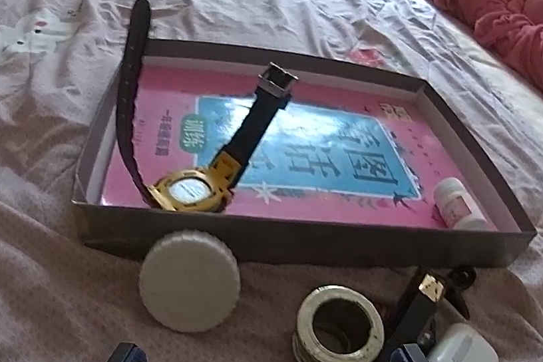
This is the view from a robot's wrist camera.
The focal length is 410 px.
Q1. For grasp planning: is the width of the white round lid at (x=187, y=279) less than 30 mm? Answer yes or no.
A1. No

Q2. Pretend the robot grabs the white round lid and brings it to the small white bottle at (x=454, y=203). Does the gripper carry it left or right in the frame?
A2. Right

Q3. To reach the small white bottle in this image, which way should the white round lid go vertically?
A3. Up

